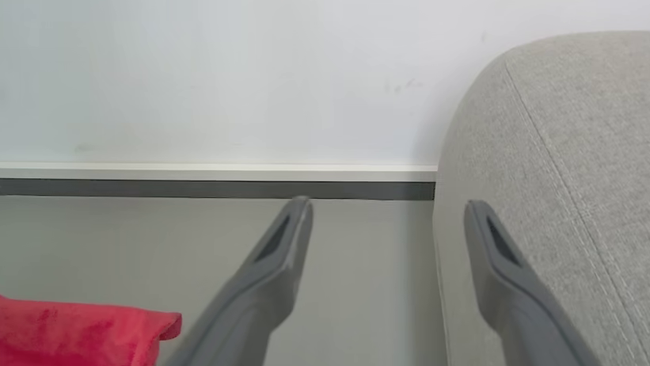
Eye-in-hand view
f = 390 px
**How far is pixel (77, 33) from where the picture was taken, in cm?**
52 centimeters.

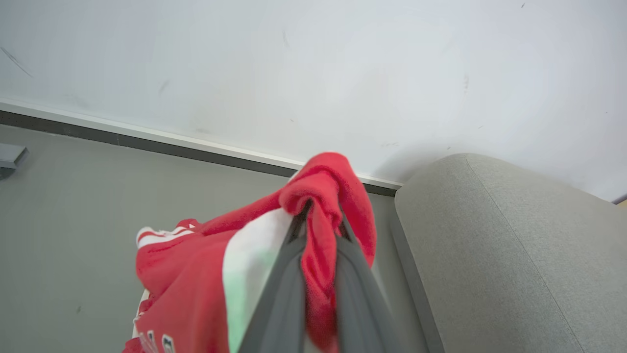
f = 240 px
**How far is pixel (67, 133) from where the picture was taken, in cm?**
52 centimeters.

